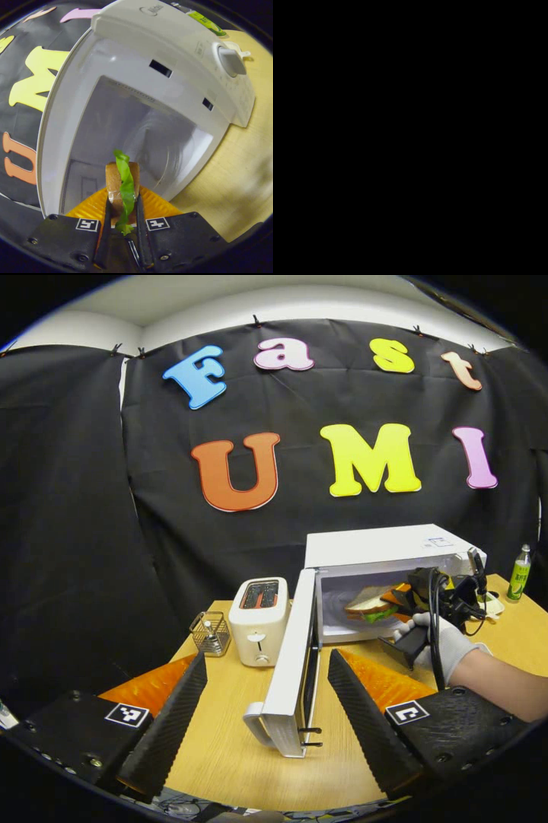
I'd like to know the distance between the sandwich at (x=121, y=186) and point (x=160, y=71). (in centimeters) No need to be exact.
12 centimetres
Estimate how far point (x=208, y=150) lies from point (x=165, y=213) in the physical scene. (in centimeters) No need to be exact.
14 centimetres
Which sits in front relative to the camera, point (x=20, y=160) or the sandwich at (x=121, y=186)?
the sandwich at (x=121, y=186)
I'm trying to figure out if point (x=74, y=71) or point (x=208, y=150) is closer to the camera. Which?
point (x=74, y=71)
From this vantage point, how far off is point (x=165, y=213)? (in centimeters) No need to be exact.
8 centimetres
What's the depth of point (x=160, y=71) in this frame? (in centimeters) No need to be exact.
9 centimetres
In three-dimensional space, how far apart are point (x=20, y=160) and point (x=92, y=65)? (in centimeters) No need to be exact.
72 centimetres
